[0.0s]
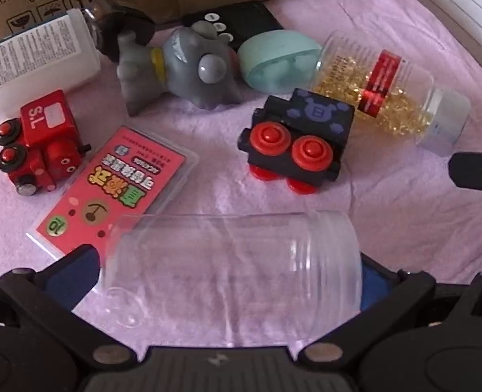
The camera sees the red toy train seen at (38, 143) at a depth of 6.7 inches.
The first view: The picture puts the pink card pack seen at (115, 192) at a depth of 6.9 inches.
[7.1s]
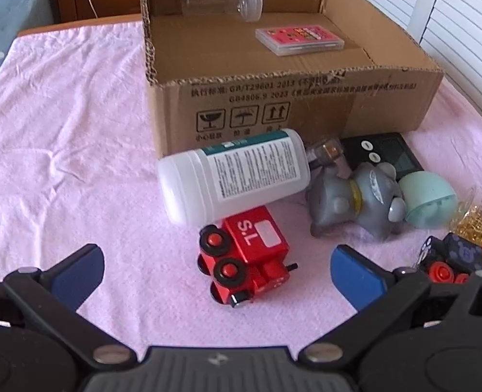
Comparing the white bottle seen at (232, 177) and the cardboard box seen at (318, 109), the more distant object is the cardboard box.
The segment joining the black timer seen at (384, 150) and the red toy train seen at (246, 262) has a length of 6.8 inches.
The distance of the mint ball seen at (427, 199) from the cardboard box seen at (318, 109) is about 4.3 inches.
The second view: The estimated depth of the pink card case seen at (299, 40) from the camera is 14.0 inches.
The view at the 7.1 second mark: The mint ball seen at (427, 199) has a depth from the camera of 9.9 inches.
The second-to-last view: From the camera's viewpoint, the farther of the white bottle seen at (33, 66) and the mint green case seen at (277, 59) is the mint green case.
